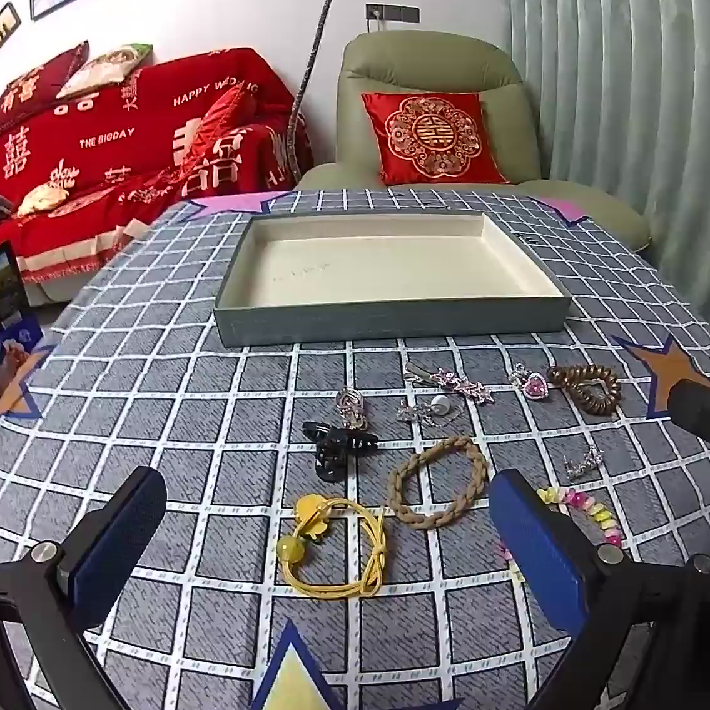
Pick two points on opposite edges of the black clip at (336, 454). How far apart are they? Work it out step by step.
True size: about 3.0 cm
Opposite edges: (332, 482), (341, 427)
Size in pixels = sqrt((341 - 332)^2 + (482 - 427)^2) = 56 px
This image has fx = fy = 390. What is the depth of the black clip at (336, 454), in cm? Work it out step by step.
Depth = focal length * true size / size in pixels = 390 * 3.0 / 56 = 20.9 cm
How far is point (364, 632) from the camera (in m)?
0.136
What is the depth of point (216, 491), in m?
0.197
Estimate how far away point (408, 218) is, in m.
0.432
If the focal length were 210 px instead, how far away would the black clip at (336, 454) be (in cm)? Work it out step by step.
Depth = focal length * true size / size in pixels = 210 * 3.0 / 56 = 11.2 cm
